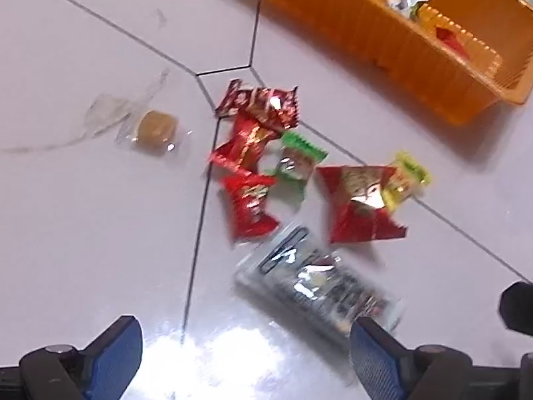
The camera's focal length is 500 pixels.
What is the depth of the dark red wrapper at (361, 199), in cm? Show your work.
Real size ≈ 4.5 cm
Endpoints: (355, 165), (369, 240)
Apparent size = √((369 − 355)² + (240 − 165)²) = 76 px
Distance from the camera = focal length × real size / apparent size = 500 × 4.5 / 76 = 29.6 cm
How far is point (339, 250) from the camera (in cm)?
29.5
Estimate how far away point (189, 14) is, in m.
0.40
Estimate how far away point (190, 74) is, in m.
0.35
